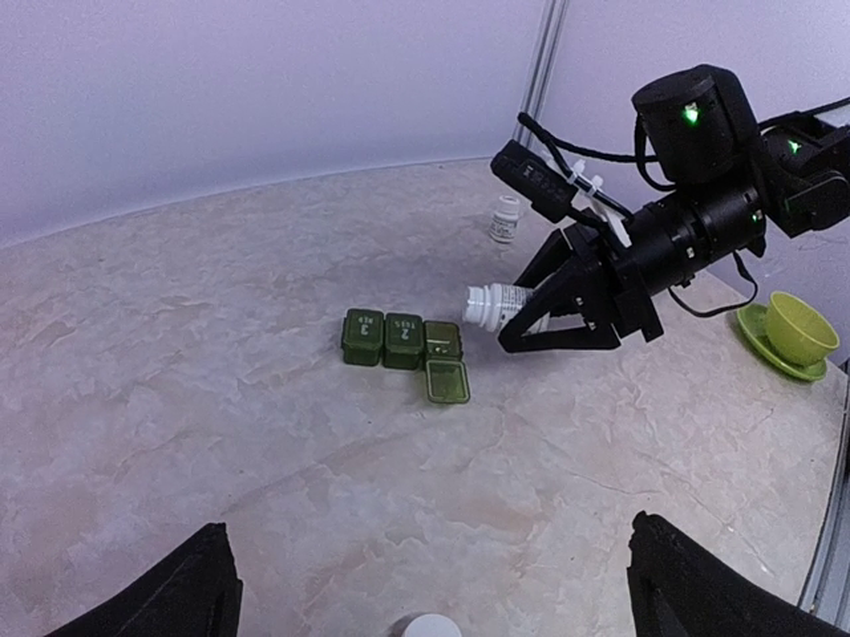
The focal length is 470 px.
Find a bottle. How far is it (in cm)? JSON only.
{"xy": [506, 212], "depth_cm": 53.2}
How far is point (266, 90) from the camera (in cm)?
53.2
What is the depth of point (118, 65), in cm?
39.1
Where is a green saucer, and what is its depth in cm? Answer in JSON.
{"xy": [751, 317], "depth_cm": 51.1}
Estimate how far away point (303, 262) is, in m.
0.443
